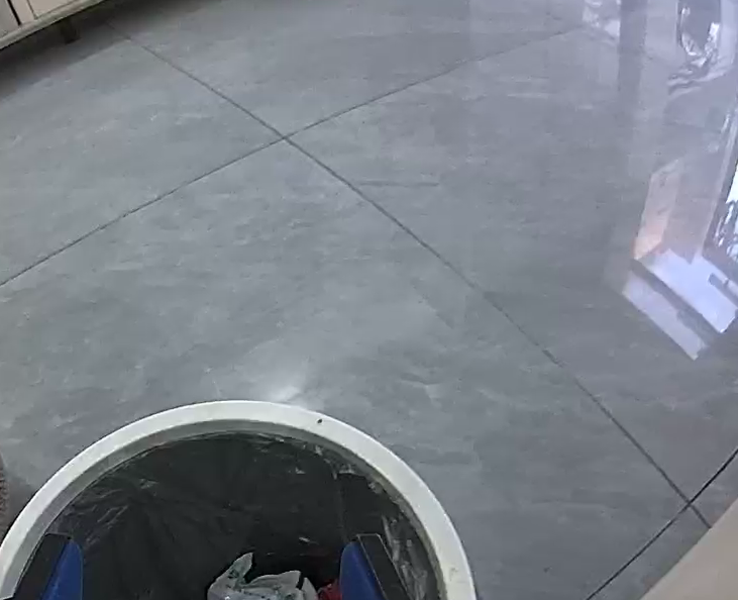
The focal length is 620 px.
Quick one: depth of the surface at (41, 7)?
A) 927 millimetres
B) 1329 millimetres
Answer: B)
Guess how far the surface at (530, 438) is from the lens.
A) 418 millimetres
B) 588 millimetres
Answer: B)
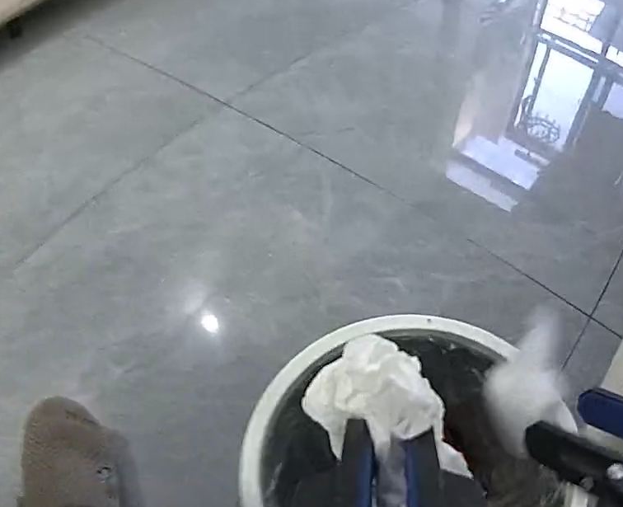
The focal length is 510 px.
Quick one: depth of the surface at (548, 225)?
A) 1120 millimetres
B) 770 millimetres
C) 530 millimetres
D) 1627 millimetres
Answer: B)
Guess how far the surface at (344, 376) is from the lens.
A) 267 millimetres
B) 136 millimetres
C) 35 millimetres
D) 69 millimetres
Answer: B)
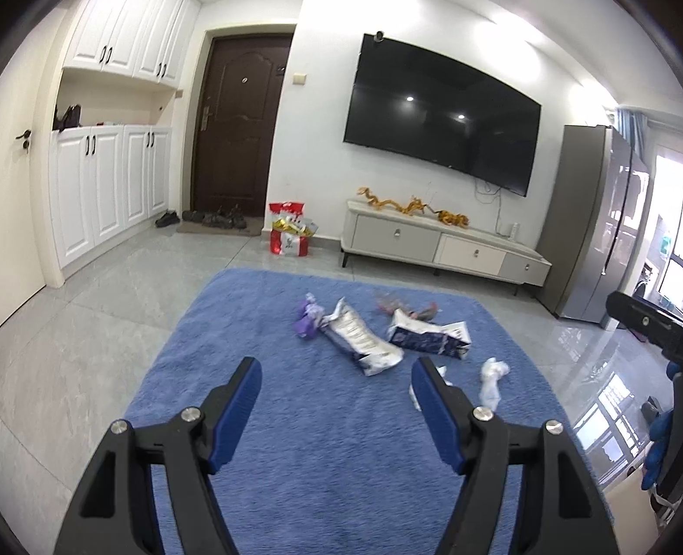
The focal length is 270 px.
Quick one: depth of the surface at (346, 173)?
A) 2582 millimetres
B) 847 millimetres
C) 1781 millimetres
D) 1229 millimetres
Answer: C)
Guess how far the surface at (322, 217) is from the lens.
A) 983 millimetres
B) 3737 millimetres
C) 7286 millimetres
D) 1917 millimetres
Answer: D)
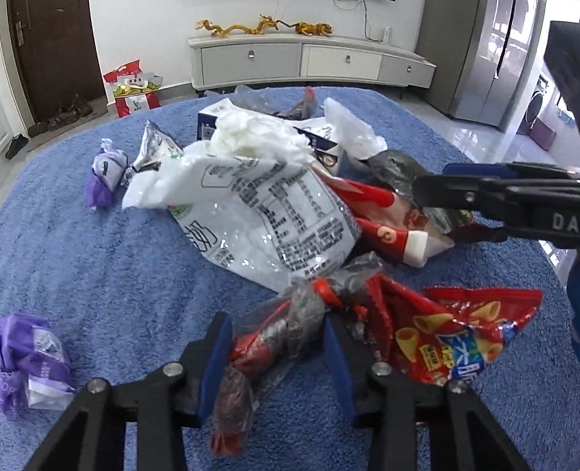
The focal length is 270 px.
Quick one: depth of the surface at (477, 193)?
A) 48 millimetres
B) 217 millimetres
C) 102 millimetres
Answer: C)
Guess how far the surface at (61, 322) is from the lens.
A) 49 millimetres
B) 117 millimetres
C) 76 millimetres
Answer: B)
